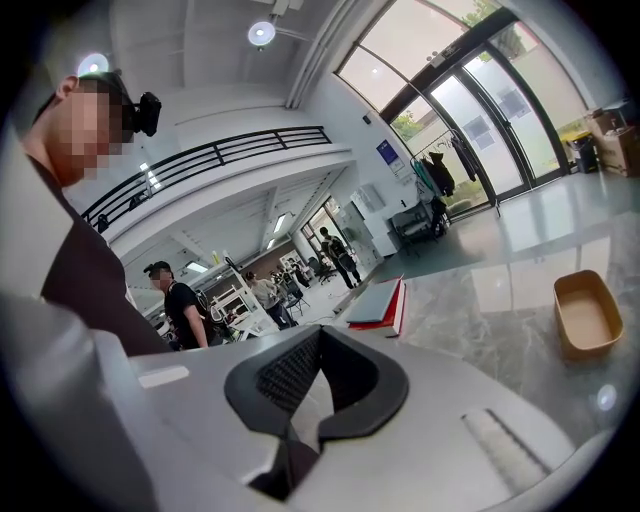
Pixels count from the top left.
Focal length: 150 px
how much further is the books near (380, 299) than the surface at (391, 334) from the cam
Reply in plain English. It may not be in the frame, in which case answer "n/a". Approximately 13 centimetres.
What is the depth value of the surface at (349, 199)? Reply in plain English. Somewhere near 384 centimetres.
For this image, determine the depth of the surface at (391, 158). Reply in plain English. Its depth is about 257 centimetres.
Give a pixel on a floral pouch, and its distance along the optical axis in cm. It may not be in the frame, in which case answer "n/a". n/a
